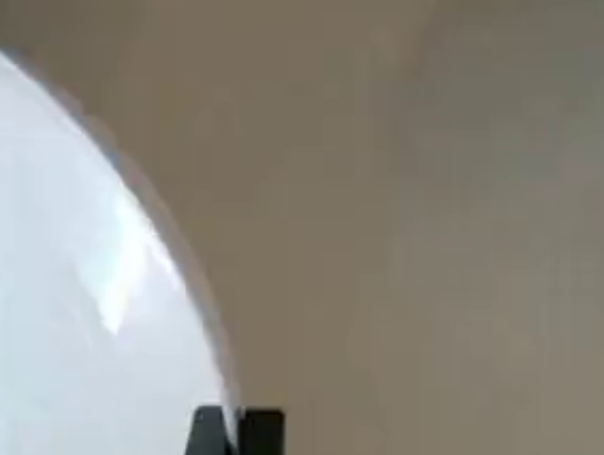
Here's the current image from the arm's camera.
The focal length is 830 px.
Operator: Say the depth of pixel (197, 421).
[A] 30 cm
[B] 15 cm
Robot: [B]
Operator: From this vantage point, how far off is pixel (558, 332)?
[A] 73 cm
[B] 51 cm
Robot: [B]
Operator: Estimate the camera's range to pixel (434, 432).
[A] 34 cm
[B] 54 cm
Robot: [B]
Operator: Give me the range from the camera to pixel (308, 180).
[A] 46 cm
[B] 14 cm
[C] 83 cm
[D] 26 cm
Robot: [A]
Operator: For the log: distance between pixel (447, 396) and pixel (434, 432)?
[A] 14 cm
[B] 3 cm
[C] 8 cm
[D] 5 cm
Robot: [B]
